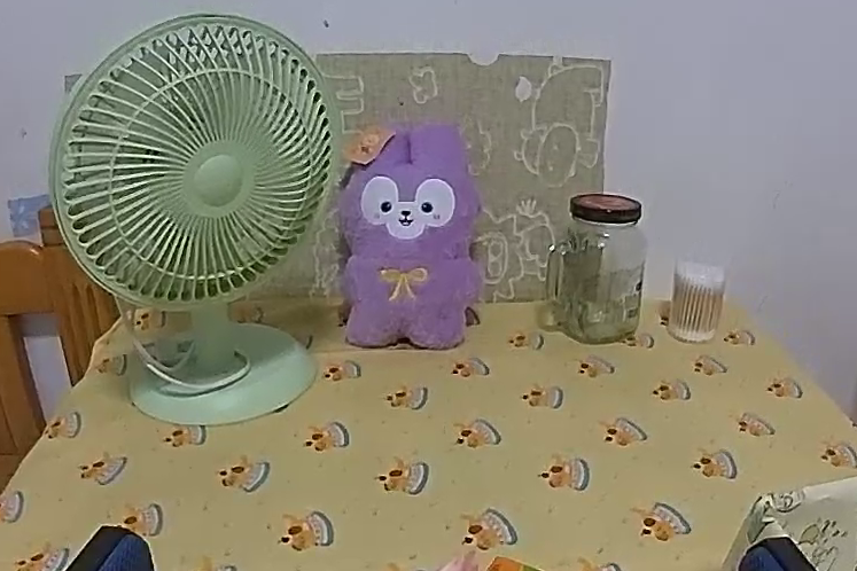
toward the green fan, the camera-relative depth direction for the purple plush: closer
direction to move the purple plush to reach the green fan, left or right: left
